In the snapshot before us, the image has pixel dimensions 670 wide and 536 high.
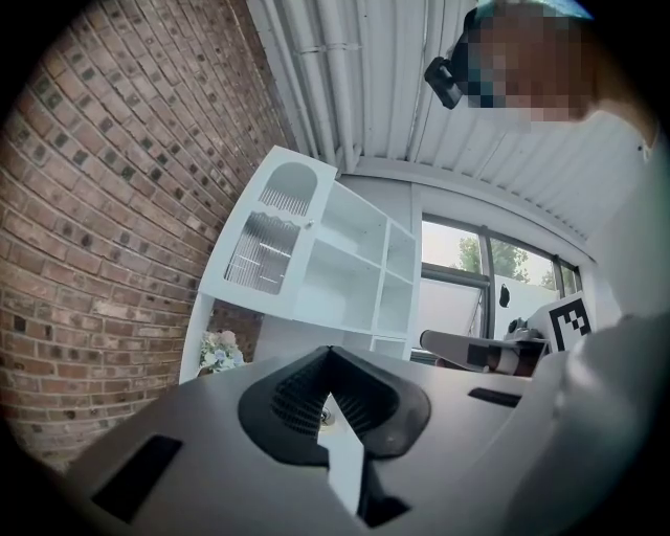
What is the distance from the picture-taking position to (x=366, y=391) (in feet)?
0.224

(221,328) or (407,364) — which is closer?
(407,364)

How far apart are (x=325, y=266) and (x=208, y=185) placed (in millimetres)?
700

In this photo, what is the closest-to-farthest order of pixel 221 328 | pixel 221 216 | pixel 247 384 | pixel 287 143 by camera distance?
pixel 247 384, pixel 221 216, pixel 221 328, pixel 287 143

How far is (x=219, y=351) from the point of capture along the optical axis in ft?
1.551

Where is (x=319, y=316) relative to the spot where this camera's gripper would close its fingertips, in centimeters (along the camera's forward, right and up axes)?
(71.9, -8.0, -21.8)

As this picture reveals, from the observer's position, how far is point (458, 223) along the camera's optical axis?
61.43 inches

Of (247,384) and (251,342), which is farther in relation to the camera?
(251,342)

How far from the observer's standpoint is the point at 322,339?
41.50 inches

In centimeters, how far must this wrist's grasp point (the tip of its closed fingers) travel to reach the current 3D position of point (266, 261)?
46.7

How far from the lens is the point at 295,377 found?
0.070 meters

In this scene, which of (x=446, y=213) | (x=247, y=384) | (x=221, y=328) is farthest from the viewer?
(x=446, y=213)

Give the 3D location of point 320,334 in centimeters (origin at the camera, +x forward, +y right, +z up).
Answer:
(108.4, -8.8, -49.1)

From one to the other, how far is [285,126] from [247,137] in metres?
0.434

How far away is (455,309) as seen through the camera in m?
1.343

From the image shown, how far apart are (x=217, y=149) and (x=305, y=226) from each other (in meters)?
0.569

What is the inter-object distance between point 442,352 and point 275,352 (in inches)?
48.98

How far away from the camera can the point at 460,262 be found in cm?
144.9

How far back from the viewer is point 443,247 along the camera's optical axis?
1526mm

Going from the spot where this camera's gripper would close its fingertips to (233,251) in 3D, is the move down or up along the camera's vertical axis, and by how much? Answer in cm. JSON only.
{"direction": "up", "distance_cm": 10.1}

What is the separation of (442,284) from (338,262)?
1.264m

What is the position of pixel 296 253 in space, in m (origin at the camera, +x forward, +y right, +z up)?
(0.530, -0.124, 0.044)

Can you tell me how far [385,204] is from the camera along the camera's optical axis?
137.7cm

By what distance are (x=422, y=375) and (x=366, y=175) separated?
5.749ft

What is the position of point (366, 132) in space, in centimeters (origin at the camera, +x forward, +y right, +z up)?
(120.0, 31.7, 126.1)

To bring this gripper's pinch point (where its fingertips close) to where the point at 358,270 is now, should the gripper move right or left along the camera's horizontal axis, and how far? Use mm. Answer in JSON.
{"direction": "right", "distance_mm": 134}

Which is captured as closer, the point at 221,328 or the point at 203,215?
the point at 203,215
